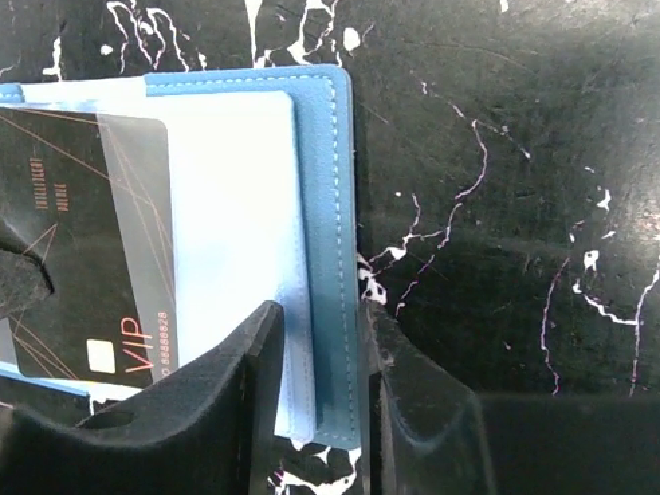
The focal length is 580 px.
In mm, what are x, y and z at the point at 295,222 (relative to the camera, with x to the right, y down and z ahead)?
(-9, -7, 150)

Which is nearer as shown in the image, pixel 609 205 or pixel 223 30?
pixel 609 205

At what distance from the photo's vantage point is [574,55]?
116 mm

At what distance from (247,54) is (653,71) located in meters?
0.09

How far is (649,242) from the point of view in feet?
0.39

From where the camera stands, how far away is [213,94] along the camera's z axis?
0.15 metres

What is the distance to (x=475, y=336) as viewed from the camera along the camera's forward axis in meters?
0.14

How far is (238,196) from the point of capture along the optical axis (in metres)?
0.15

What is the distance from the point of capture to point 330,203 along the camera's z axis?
0.480 ft

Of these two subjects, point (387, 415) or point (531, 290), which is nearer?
point (387, 415)

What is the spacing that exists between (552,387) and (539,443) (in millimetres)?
114

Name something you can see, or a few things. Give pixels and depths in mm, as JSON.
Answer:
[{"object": "black card", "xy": [93, 227], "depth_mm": 172}]

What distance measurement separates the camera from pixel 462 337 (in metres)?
0.14

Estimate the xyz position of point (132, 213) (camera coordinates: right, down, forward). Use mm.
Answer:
(-56, -10, 167)

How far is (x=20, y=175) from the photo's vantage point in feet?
0.57

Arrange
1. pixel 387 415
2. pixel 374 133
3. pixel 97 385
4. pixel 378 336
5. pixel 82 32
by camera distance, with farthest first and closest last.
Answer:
pixel 97 385
pixel 82 32
pixel 374 133
pixel 378 336
pixel 387 415

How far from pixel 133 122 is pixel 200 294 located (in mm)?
51

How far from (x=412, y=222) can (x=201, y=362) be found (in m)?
0.06
